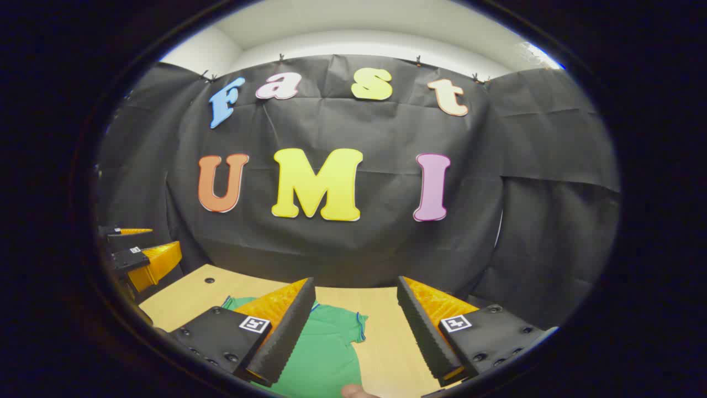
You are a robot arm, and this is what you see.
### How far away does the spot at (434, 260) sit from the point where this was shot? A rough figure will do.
Approx. 71 centimetres.

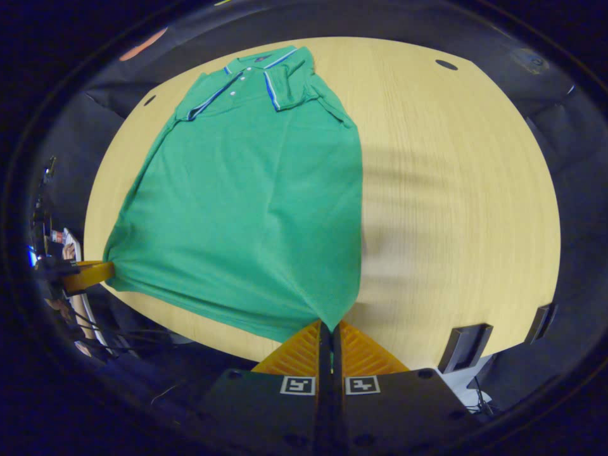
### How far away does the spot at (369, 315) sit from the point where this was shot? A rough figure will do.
Approx. 17 centimetres.

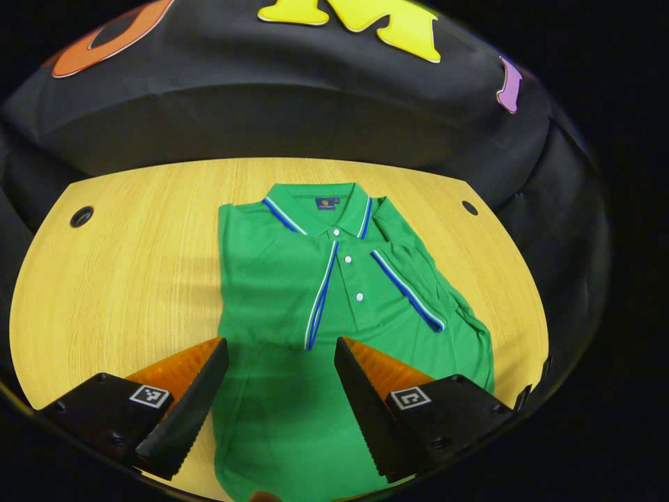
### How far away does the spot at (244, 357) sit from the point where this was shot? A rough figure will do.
Approx. 18 centimetres.

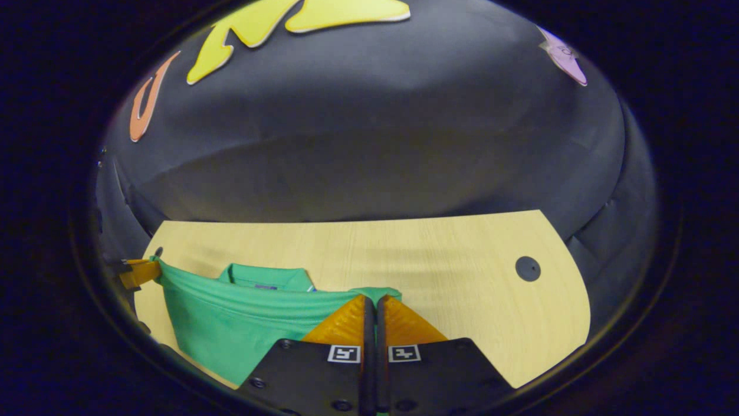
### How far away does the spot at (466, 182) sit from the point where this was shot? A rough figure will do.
Approx. 27 centimetres.

